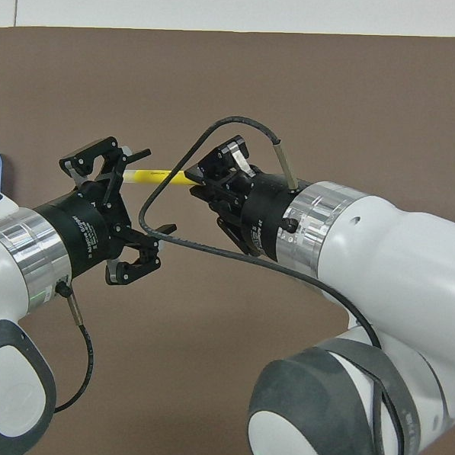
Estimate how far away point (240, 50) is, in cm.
93.0
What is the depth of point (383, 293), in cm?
34.0
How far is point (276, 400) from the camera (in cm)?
32.9
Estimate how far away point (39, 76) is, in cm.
92.4
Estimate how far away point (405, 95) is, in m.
0.926
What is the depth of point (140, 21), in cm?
93.3
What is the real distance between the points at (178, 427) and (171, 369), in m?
0.091
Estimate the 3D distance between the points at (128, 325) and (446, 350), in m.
0.621
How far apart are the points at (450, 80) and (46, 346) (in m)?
0.834
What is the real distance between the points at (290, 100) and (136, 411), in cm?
58.8
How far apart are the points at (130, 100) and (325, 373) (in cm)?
71.5
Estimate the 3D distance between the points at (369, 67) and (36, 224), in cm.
69.5
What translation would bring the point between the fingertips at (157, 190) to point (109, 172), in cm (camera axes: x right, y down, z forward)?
-4.1, -1.3, -6.2
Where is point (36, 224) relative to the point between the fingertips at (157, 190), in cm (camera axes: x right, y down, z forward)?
-8.1, 4.3, -15.8
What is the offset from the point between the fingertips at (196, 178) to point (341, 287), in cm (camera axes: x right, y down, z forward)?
11.9, 10.0, -19.9
